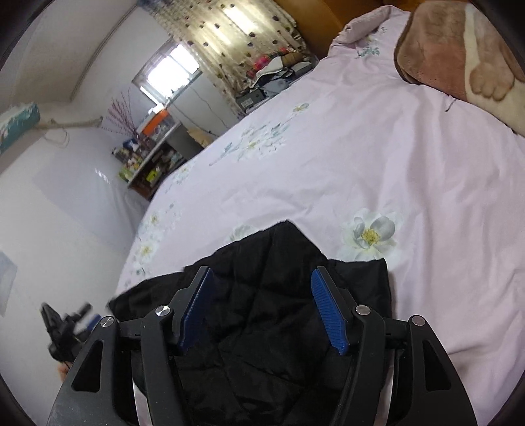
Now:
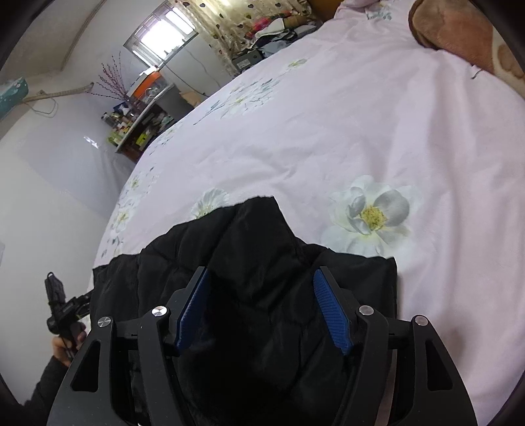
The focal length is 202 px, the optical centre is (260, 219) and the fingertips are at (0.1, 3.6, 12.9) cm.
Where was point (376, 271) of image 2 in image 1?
[371, 271]
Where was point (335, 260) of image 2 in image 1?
[341, 268]
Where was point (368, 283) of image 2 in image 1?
[364, 283]
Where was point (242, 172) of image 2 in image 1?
[269, 210]
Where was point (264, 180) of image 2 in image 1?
[289, 215]
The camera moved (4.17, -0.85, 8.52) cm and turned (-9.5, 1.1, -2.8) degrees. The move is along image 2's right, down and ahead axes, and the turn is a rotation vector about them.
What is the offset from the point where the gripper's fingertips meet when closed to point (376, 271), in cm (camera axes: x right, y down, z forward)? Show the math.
Same point in image 1: (371, 271)
Lens distortion: too large to triangulate
Depth ≈ 12.2 cm
Right of the camera ≈ 8.2 cm
Down from the camera ≈ 3.7 cm
Offset = (right, down, depth) - fingertips = (8.2, 3.7, 12.2) - (0.1, 3.6, 12.9) = (8.1, 0.1, -0.7) cm
Between the fingers? no
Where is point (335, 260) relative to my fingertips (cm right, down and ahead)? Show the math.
Same point in image 1: (341, 268)
Lens distortion: too large to triangulate
Depth ≈ 14.3 cm
Right of the camera ≈ 5.6 cm
Down from the camera ≈ 3.1 cm
Offset = (right, down, depth) - fingertips = (5.6, 3.1, 14.3) - (0.1, 3.6, 12.9) = (5.5, -0.5, 1.4) cm
Between the fingers? no
